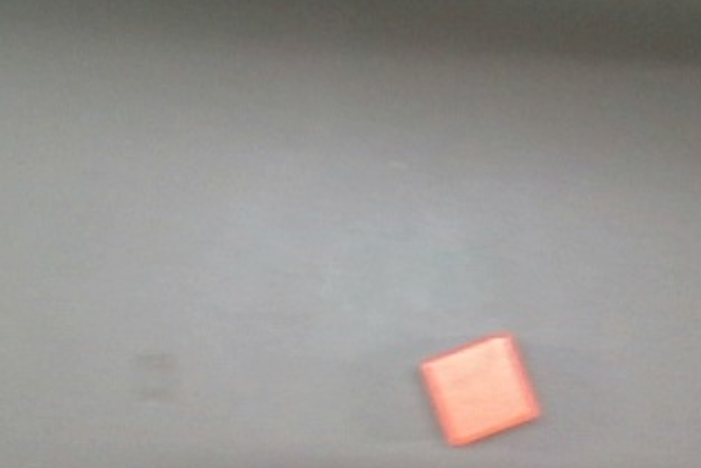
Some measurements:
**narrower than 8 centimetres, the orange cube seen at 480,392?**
yes

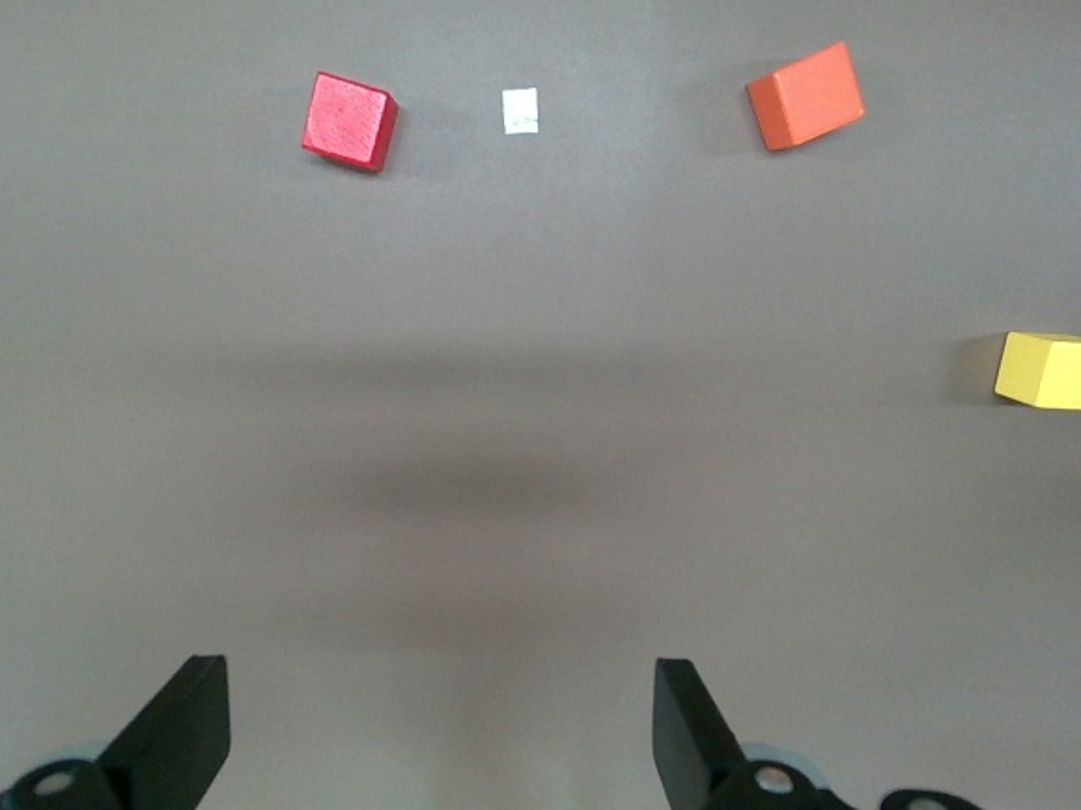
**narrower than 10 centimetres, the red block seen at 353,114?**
yes

